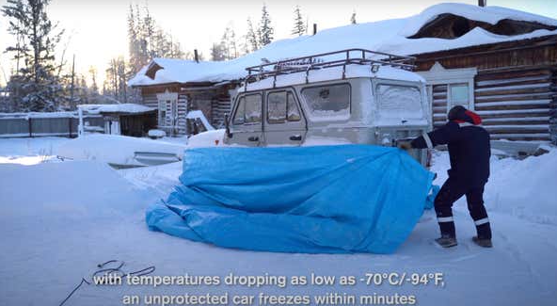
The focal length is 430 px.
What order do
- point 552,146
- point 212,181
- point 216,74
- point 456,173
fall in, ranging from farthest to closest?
point 216,74
point 552,146
point 212,181
point 456,173

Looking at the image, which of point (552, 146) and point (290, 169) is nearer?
point (290, 169)

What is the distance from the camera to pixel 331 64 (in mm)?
6215

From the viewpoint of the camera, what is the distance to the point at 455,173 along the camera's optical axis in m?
4.99

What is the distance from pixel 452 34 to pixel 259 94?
11353 mm

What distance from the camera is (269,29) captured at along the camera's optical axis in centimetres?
5326

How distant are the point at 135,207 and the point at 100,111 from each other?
20.1 metres

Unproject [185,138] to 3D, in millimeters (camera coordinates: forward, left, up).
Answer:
(23380, 5041, 767)

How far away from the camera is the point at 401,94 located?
19.3 ft

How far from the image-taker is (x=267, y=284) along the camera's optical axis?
3822 mm

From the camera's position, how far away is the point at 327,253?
185 inches

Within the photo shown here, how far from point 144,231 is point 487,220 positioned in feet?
13.9

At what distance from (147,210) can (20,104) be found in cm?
3060

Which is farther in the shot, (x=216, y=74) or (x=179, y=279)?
(x=216, y=74)

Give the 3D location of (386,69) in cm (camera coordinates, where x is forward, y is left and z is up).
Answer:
(576, -143, 111)

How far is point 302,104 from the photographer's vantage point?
5804 mm

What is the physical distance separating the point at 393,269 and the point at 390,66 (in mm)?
3245

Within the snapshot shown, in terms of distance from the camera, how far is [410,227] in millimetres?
4690

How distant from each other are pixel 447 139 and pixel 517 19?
10244mm

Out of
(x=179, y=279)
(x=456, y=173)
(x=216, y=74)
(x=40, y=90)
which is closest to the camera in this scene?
(x=179, y=279)

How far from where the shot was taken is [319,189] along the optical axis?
5.00m

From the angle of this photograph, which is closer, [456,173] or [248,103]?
[456,173]

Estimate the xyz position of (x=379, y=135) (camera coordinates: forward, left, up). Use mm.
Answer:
(5324, -1242, 219)
